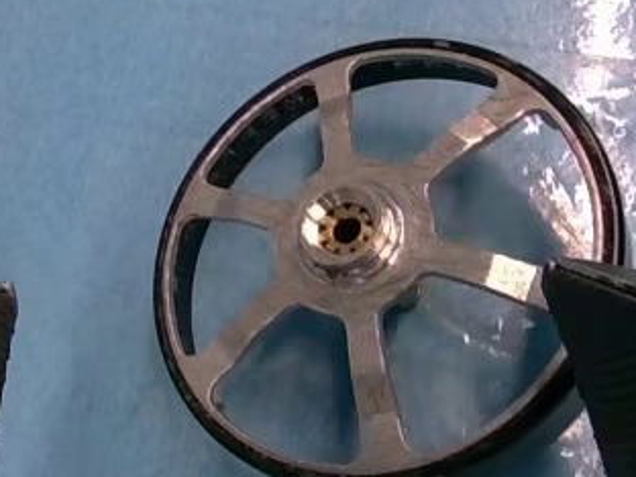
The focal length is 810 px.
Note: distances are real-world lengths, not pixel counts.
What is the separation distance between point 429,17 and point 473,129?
0.172 feet

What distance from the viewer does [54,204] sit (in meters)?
0.191

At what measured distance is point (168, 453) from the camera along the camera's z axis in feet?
0.550

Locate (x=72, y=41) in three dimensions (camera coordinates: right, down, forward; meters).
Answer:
(-0.065, -0.052, 0.205)

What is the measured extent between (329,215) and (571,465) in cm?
6.4

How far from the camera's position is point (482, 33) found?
0.183 m

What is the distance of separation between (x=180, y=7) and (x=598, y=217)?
117mm

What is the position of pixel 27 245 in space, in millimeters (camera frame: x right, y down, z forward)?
(-70, 2, 189)

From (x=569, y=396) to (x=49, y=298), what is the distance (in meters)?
0.114

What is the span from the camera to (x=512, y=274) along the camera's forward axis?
0.137 meters

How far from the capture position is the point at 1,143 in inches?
7.85

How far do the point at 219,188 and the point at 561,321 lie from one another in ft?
0.230

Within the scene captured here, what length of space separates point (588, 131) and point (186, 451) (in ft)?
0.324

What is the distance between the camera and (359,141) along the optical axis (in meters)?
0.173

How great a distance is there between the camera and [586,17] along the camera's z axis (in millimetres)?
181

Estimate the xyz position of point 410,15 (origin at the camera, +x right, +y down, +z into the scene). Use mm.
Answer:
(21, -51, 188)

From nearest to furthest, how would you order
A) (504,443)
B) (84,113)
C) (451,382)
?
(504,443) < (451,382) < (84,113)

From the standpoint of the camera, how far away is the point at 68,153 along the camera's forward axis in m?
0.195

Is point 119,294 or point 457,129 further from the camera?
point 119,294

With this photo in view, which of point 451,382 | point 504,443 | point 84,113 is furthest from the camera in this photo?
point 84,113

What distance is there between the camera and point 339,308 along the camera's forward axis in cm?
14.0

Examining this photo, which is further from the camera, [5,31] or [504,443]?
[5,31]

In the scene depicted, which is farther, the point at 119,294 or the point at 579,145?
the point at 119,294
